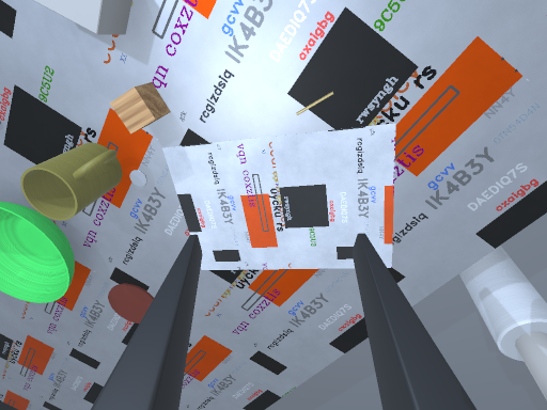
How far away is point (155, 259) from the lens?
52.3 centimetres

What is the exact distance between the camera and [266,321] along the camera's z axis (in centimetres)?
55.1

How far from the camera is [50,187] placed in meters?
0.41

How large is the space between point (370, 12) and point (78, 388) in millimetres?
976

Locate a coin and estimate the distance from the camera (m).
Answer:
[138, 177], 0.449 m

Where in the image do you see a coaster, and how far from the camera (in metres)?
(129,301), 0.578 metres

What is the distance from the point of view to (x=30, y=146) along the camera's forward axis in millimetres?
456

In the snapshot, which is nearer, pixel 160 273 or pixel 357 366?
pixel 160 273

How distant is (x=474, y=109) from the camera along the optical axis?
1.116ft

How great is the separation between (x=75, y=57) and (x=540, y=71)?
515 millimetres

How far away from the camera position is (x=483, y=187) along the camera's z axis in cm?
37.9

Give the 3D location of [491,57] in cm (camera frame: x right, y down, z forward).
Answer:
(21.9, -14.8, 31.5)

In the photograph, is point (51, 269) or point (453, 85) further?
point (51, 269)

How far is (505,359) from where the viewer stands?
1.70 meters

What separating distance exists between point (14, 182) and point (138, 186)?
8.33 inches

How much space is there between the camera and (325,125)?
0.37 m

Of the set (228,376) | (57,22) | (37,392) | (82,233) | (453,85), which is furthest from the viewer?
(37,392)

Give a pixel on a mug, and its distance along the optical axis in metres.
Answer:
(81, 185), 0.377 metres

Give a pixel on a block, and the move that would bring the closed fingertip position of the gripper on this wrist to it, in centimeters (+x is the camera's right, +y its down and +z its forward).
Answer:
[140, 107], offset (-15.3, -12.8, 21.9)

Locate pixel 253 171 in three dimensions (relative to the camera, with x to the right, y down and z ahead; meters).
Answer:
(-0.026, -0.045, 0.417)

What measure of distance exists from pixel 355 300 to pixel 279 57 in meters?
0.37

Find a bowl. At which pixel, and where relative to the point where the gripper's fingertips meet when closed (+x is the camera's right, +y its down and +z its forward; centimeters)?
[33,255], offset (-42.8, 7.3, 42.0)
